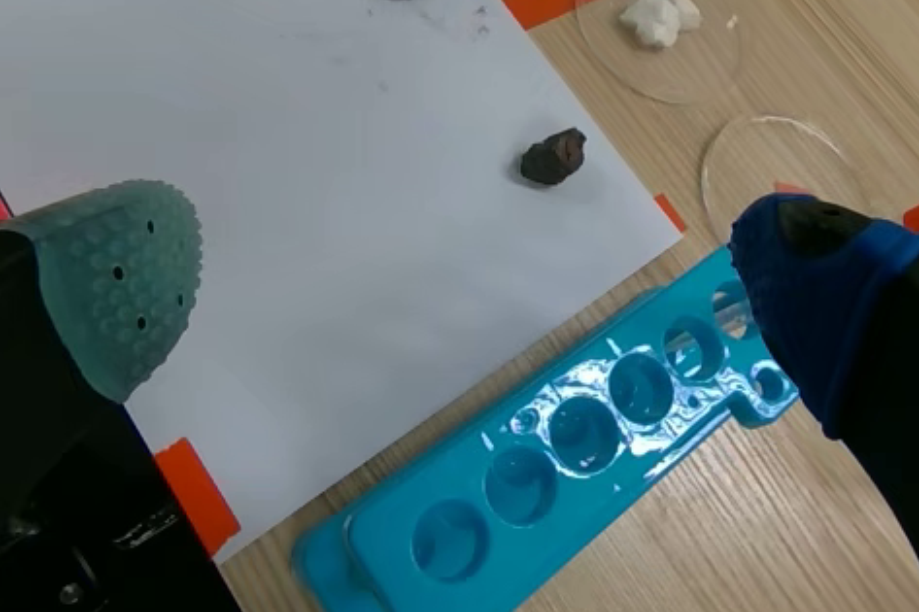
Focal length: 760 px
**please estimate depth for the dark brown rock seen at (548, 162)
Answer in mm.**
309 mm

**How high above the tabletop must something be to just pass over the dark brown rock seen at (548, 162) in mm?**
21 mm

